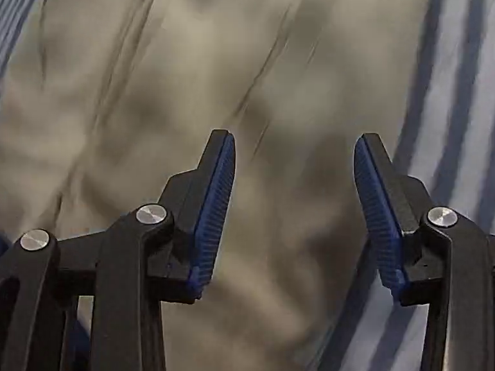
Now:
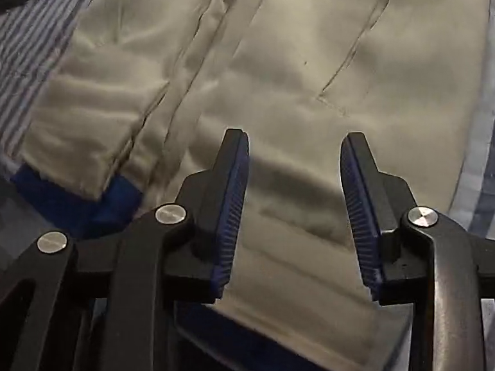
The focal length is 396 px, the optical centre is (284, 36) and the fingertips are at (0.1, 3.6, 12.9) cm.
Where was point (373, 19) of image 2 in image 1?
[274, 58]
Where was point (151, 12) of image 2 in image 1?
[72, 52]
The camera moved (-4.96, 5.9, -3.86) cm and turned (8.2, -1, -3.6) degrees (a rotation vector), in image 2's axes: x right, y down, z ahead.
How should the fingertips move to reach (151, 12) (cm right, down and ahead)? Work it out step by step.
In image 1: (72, 52)
Lens distortion: large, but it has little effect on this depth
With the camera's turn undone = (72, 52) rotated by (-8.2, 1, 3.6) degrees = (76, 96)
Shift in y = 96 - 12 = 84 px
Pixels from centre = 96 - 36 = 60 px
Depth = (focal length * move down - pixels from centre * move ahead) / shift = (396 * 5.9 - 60 * (-3.86)) / 84 = (2336.4 - (-231.6)) / 84 = 2568 / 84 = 30.6 cm
Right of the camera: about -10.7 cm
Down from the camera: about -1.9 cm
From the fingertips = (right, down, depth) - fingertips = (-10.7, -1.9, 30.6) - (0.1, 3.6, 12.9) = (-10.8, -5.5, 17.7) cm
Is that point where the fingertips would close? no
